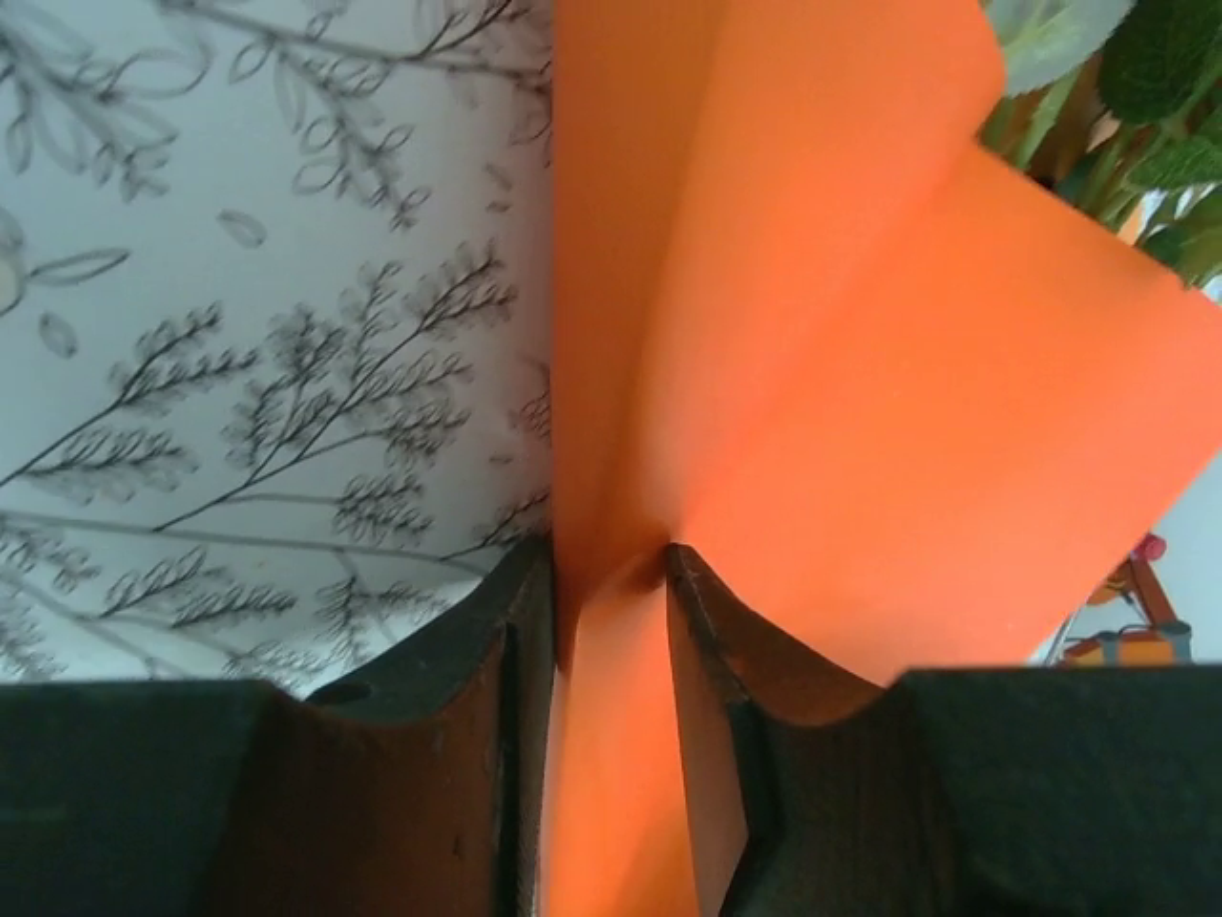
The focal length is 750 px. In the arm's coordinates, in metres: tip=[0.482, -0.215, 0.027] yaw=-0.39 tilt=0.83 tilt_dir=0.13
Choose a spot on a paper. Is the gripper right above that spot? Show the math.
Paper: at (860, 383)
Where the gripper would land: (609, 554)
Gap right in the image ≈ 0.071 m
Gap up in the image ≈ 0.019 m
Image right, in the arm's axes = (cos(yaw), sin(yaw)) = (cos(-0.39), sin(-0.39)) = (0.925, -0.380)
Image up, in the arm's axes = (-sin(yaw), cos(yaw)) = (0.380, 0.925)
Move = gap right × image right + gap up × image up = 0.071 × (0.925, -0.380) + 0.019 × (0.380, 0.925) = (0.073, -0.009) m
Target = tip + move = (0.482, -0.215) + (0.073, -0.009) = (0.555, -0.224) m
Length of the move = √(0.073² + (-0.009)²) = 0.074 m
Lined up (within 0.02 m)? 0.074 ≥ 0.02, so no
